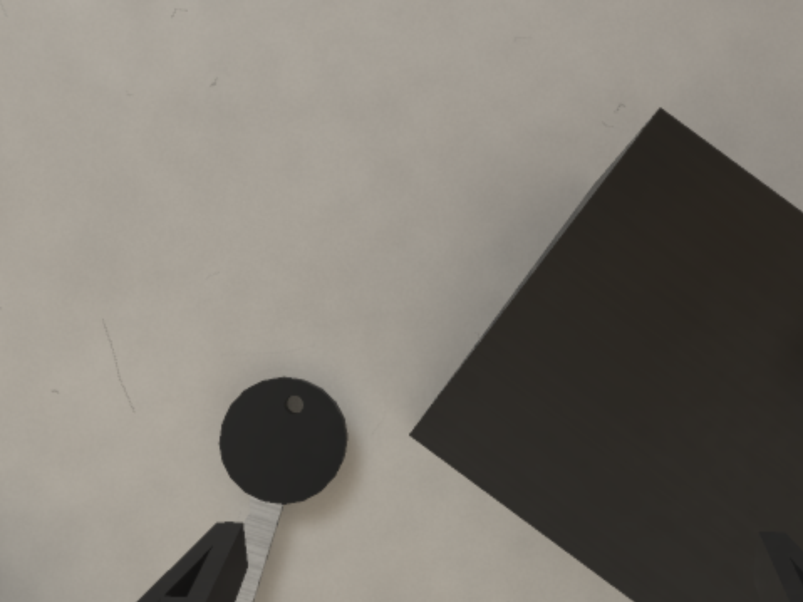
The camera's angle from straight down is 5 degrees.
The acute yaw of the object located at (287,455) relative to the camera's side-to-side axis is 64 degrees.
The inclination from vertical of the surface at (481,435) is 43 degrees.
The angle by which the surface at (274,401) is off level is 0 degrees.
